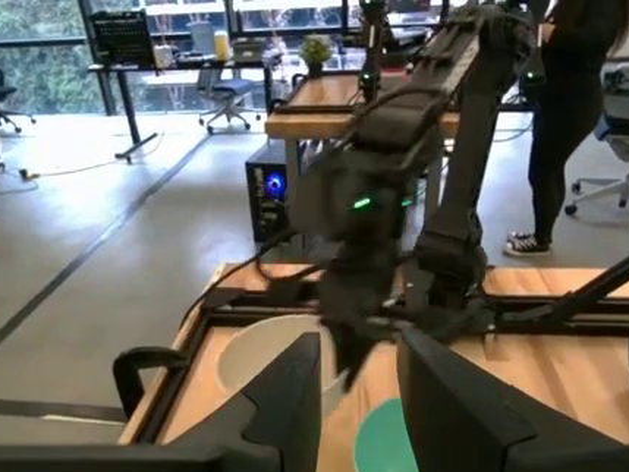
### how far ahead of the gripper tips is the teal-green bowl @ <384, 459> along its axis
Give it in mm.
285

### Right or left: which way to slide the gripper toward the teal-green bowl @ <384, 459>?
right

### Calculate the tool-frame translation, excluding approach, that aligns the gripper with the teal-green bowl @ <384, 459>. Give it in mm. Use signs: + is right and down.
61, 287

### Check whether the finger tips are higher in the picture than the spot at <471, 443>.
yes

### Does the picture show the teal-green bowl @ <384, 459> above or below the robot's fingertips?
below

